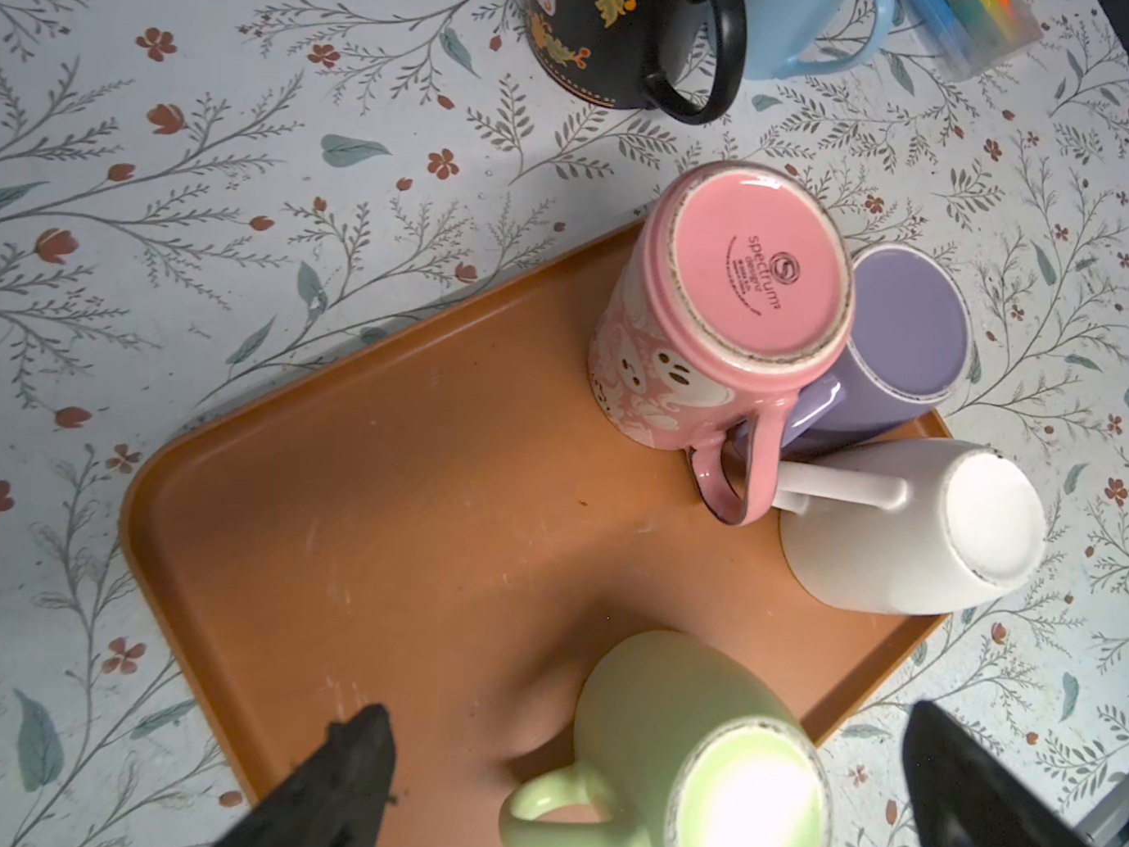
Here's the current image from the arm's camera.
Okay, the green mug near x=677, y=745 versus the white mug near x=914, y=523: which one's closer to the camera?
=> The green mug is nearer.
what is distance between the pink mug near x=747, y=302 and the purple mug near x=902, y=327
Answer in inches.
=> About 3.8 in, straight-line.
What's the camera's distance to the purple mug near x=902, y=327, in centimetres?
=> Maybe 25.2 cm.
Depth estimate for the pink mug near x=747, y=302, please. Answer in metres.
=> I'd say 0.199 m.
